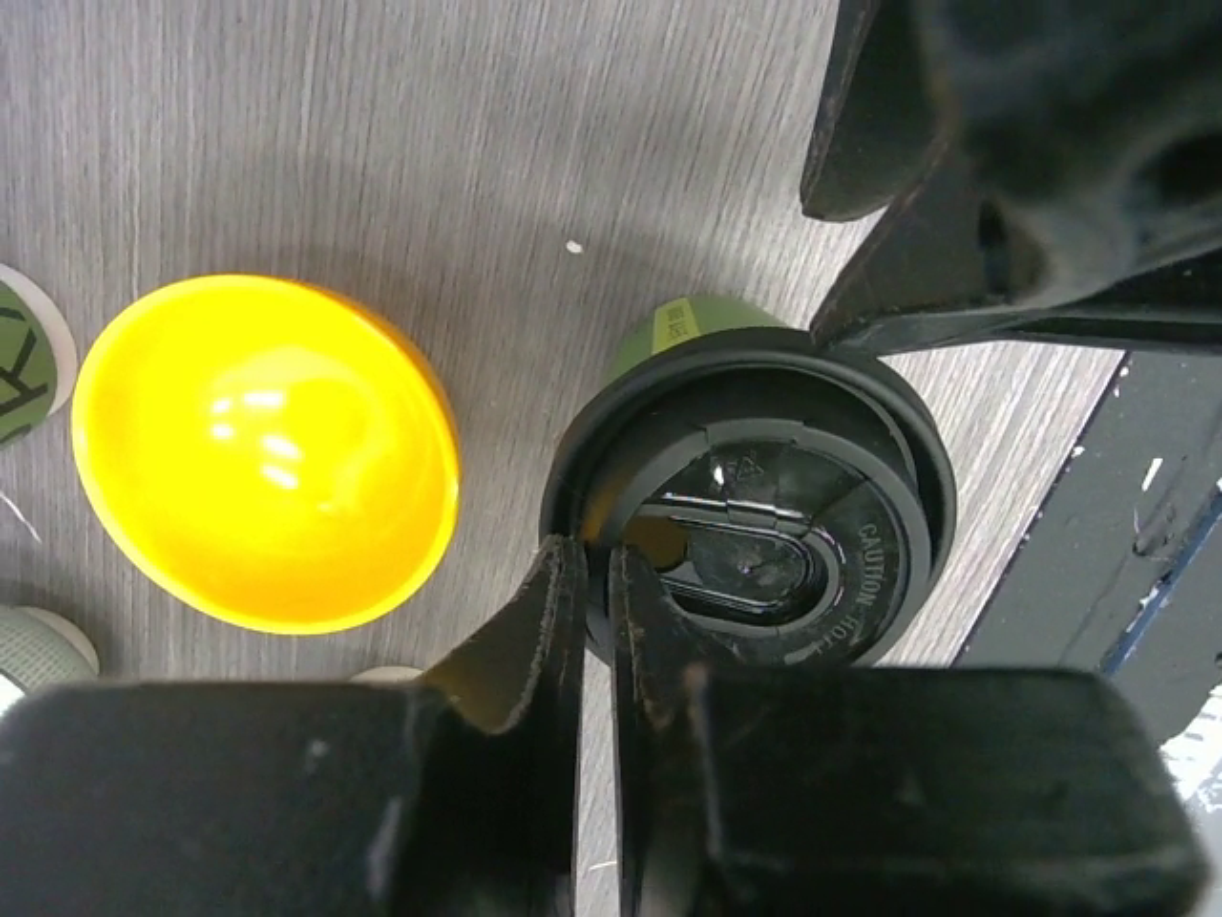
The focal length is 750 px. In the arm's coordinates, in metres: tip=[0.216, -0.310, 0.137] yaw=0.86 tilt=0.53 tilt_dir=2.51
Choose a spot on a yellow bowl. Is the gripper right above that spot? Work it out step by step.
Yellow bowl: at (266, 449)
Where the gripper would land: (614, 395)
Gap right in the image ≈ -0.116 m
Gap up in the image ≈ -0.014 m
Image right, in the arm's axes = (cos(yaw), sin(yaw)) = (cos(0.86), sin(0.86)) = (0.652, 0.758)
Image up, in the arm's axes = (-sin(yaw), cos(yaw)) = (-0.758, 0.652)
Move = gap right · image right + gap up · image up = -0.116 · (0.652, 0.758) + (-0.014) · (-0.758, 0.652) = (-0.065, -0.097) m
Target = tip + move = (0.216, -0.310) + (-0.065, -0.097) = (0.151, -0.407) m
Distance to move = √((-0.065)² + (-0.097)²) = 0.117 m
Lined up (within 0.02 m)? 0.117 ≥ 0.02, so no
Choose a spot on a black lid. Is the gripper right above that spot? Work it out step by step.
Black lid: at (766, 553)
Where the gripper would land: (614, 395)
Gap right in the image ≈ 0.034 m
Gap up in the image ≈ 0.002 m
Image right, in the arm's axes = (cos(yaw), sin(yaw)) = (cos(0.86), sin(0.86)) = (0.652, 0.758)
Image up, in the arm's axes = (-sin(yaw), cos(yaw)) = (-0.758, 0.652)
Move = gap right · image right + gap up · image up = 0.034 · (0.652, 0.758) + 0.002 · (-0.758, 0.652) = (0.021, 0.027) m
Target = tip + move = (0.216, -0.310) + (0.021, 0.027) = (0.237, -0.283) m
Distance to move = √(0.021² + 0.027²) = 0.034 m
Lined up (within 0.02 m)? 0.034 ≥ 0.02, so no
